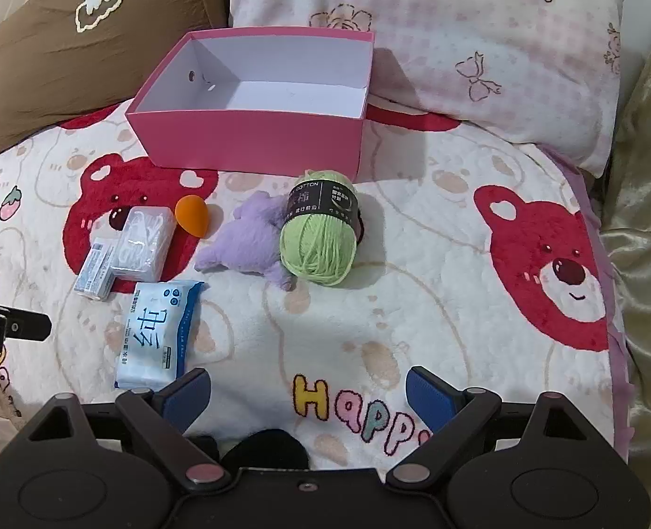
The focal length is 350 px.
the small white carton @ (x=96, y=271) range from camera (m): 0.342
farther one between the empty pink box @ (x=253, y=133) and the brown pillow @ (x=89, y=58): brown pillow
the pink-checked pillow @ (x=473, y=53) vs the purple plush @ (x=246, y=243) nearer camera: purple plush
